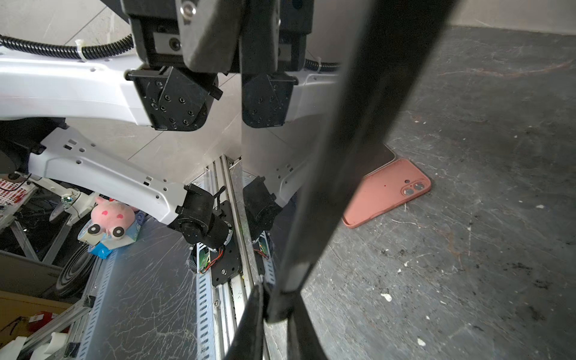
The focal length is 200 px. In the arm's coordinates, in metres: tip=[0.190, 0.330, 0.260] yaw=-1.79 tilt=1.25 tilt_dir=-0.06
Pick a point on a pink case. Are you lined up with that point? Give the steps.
Pink case: at (383, 192)
Spot straight below the gripper: (358, 348)
Error right in the image ≈ 0.100 m
Error up in the image ≈ 0.200 m
Image right, in the arm's axes = (cos(yaw), sin(yaw)) = (cos(-1.79), sin(-1.79)) = (-0.217, -0.976)
Image up, in the arm's axes = (-sin(yaw), cos(yaw)) = (0.976, -0.217)
Move = error right × image right + error up × image up = 0.100 × (-0.217, -0.976) + 0.200 × (0.976, -0.217) = (0.174, -0.141) m
New position = tip + move = (0.190, 0.330) + (0.174, -0.141) = (0.364, 0.189) m
Distance to move = √(0.174² + (-0.141)²) = 0.224 m
Lined up (within 0.02 m)? 0.224 ≥ 0.02, so no
